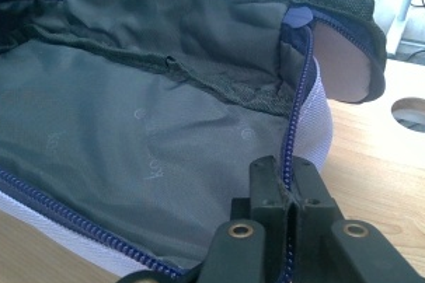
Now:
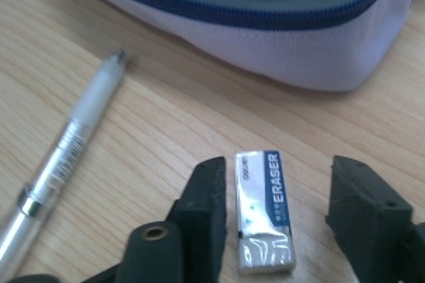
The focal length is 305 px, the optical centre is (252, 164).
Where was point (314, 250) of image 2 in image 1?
out of view
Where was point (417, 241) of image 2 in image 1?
on the gripper
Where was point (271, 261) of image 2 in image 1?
out of view
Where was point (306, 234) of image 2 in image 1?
out of view
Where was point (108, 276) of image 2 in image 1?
on the gripper
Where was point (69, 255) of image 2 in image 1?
out of view
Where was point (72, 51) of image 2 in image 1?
out of view
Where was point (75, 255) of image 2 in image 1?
out of view
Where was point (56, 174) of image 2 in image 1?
out of view
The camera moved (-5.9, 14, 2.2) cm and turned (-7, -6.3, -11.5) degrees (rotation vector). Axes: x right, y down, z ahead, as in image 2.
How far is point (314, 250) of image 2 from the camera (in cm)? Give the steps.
Match in image 1: out of view, so can't triangulate
Depth ≈ 10.6 cm
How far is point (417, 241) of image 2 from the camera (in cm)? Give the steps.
Match in image 1: it moves with the camera, so can't triangulate
Depth ≈ 6.5 cm
